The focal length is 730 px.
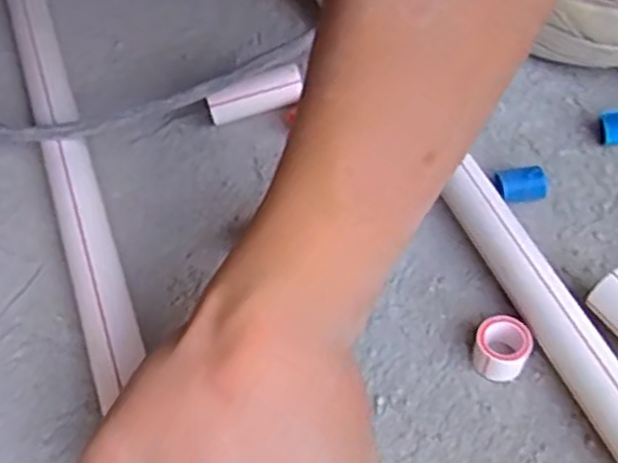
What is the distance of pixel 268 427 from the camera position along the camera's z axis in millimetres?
251

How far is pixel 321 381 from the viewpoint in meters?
0.262

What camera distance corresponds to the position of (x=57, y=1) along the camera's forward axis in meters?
0.536

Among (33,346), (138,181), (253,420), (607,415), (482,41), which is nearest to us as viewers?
(482,41)

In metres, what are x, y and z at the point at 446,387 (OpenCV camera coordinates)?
(0.065, 0.075, 0.346)

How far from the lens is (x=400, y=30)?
0.220 meters

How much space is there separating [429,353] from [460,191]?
8.6 centimetres

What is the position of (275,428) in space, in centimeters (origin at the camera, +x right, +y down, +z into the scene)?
(-1.1, 6.8, 25.2)

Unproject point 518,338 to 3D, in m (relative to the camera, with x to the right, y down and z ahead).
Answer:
(0.098, 0.050, 0.341)

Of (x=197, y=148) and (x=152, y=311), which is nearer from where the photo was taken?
(x=152, y=311)

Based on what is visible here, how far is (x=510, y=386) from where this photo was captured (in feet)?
1.126

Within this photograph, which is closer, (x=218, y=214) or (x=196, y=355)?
(x=196, y=355)

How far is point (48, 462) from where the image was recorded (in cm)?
34.3

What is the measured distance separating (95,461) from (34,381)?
0.127 meters

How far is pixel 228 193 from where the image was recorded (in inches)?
16.77

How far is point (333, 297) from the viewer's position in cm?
25.3

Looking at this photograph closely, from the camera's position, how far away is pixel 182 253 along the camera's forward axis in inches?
15.89

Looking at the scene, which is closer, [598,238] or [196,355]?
[196,355]

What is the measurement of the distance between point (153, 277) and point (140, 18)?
0.729 ft

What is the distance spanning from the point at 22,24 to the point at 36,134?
11.5cm

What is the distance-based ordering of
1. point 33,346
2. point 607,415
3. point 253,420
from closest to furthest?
point 253,420, point 607,415, point 33,346

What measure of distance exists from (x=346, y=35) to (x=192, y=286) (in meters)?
0.202
